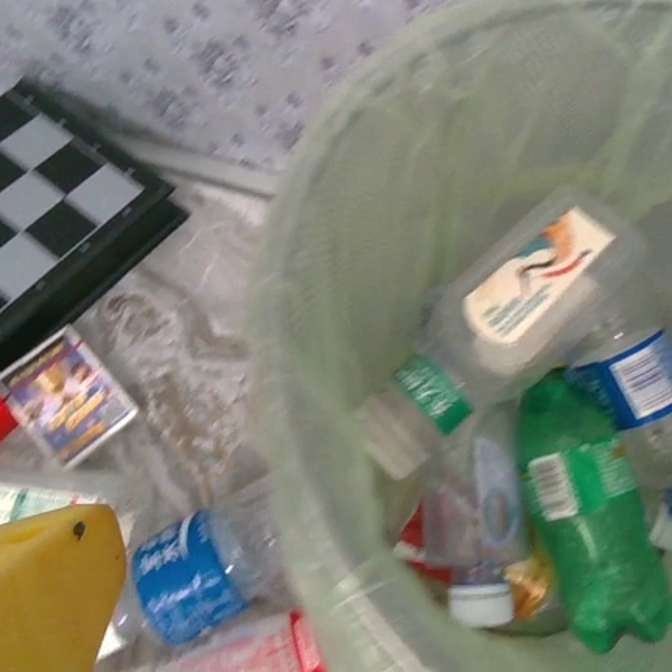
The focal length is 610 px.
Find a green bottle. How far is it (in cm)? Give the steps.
Position in the image: (593, 532)
Endpoints: (533, 530), (639, 494)
Size in pixels = sqrt((639 - 533)^2 + (530 - 494)^2) = 112 px
True size: about 5.8 cm
Distance = focal length * true size / size in pixels = 610 * 5.8 / 112 = 31.6 cm
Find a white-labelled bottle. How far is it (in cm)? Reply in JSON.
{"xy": [539, 291], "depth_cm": 28.1}
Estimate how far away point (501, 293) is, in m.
0.28
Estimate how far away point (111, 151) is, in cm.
47.8
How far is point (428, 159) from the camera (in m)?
0.25
